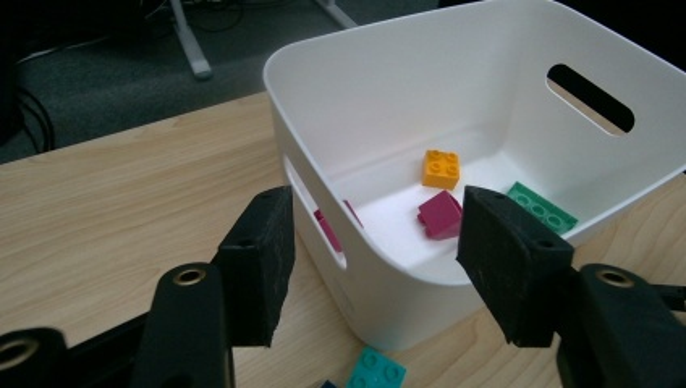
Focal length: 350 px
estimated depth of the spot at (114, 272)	27.8 cm
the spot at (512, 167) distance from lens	36.8 cm
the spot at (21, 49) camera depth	145.5 cm
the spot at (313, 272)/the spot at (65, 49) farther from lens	The spot at (65, 49)
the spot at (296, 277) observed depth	28.6 cm
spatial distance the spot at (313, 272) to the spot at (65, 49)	181.4 cm
